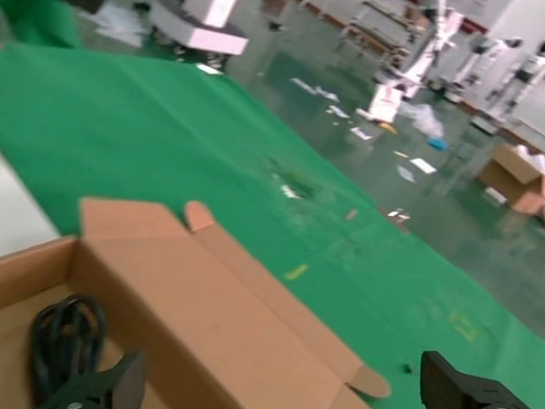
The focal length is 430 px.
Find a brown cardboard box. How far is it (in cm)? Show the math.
Position in the image: (523, 185)
Edges: (508, 205), (534, 167)
Size in pixels = √((534 - 508)² + (205 - 167)²) = 46 px
True size ≈ 40.3 cm
Distance from the camera = focal length × true size / size in pixels = 430 × 40.3 / 46 = 376.7 cm
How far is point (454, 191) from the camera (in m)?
3.738
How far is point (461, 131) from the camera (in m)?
5.451
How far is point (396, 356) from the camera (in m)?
0.501
